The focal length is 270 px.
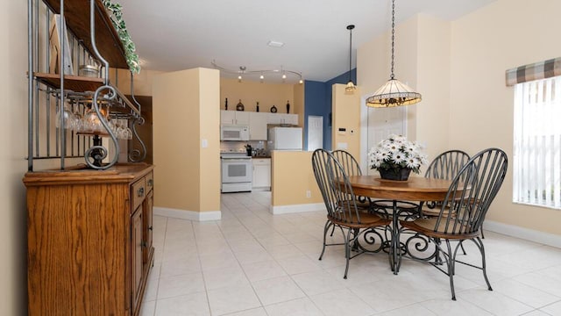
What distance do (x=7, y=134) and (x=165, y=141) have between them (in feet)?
10.4

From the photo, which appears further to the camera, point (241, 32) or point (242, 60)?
point (242, 60)

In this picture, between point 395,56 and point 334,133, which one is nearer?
point 395,56

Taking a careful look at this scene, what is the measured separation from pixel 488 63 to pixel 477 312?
3.19 metres

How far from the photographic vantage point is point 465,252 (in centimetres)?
271

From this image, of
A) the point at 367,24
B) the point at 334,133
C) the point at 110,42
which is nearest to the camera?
the point at 110,42

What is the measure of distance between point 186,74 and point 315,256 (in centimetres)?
323

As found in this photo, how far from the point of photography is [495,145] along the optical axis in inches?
134

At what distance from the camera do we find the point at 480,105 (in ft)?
11.7

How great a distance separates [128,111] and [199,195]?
6.98 ft

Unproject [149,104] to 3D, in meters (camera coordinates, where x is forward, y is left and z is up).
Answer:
(6.66, 3.29, 1.33)

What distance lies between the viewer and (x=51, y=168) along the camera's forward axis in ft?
4.91

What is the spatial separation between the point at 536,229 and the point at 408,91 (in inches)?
86.6

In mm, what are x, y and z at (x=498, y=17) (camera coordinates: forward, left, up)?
(3369, -2761, 1783)

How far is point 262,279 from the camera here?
2143 millimetres

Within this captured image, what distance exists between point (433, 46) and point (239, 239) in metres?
3.73

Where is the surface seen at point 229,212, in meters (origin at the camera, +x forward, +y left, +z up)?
(4.50, 0.87, -0.93)

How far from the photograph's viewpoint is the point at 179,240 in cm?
311

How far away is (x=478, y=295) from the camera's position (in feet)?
6.23

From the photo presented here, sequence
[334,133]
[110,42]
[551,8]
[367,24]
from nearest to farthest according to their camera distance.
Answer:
[110,42], [551,8], [367,24], [334,133]

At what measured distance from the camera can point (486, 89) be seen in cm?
352

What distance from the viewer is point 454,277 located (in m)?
2.17
